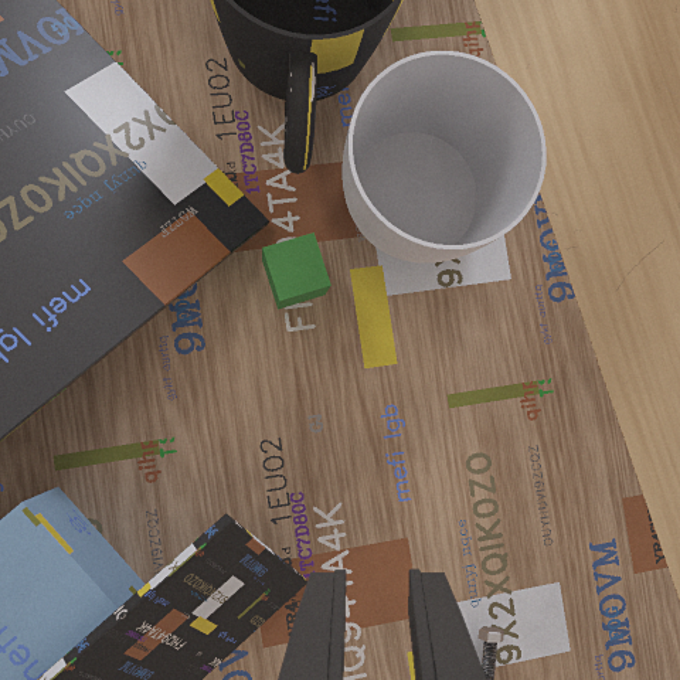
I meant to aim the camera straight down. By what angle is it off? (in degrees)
7 deg
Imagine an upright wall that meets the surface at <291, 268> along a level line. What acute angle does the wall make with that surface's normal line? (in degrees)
0 deg
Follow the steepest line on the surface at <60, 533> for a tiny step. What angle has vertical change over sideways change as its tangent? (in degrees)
89 deg
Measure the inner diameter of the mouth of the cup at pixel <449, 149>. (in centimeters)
6.8 centimetres
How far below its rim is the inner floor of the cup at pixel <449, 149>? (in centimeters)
6.4 centimetres
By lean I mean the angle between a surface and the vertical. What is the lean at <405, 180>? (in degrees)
90 deg
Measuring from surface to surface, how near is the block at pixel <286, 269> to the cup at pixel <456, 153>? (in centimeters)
1.7 centimetres
